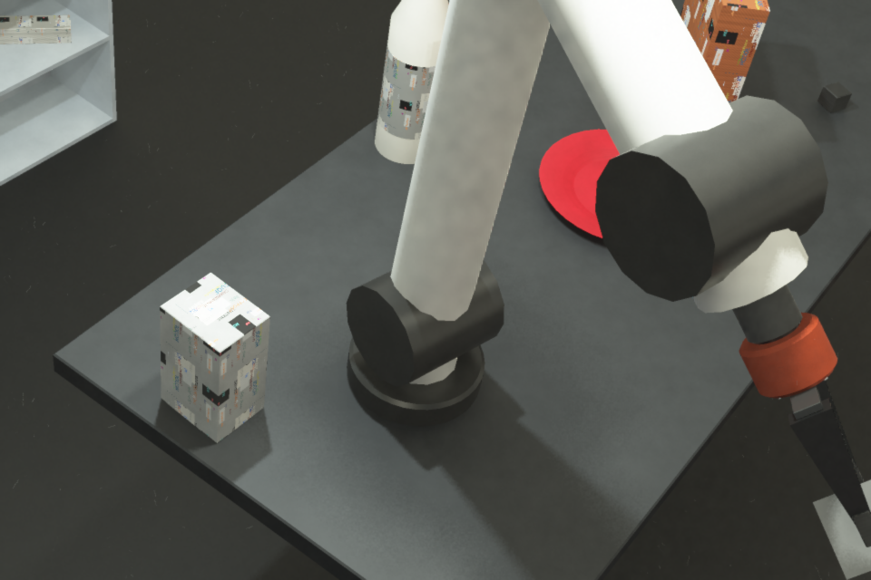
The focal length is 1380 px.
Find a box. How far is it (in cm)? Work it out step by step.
Location: (213, 356)
Edges: (215, 275), (215, 440)
Apparent size = 440 - 275 = 165 px
Physical size ≈ 16.7 cm
Distance from the camera = focal length · physical size / apparent size = 1380 · 16.7 / 165 = 139.7 cm
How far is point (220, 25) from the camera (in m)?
3.111
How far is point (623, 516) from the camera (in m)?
1.380
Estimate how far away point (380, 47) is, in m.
3.135
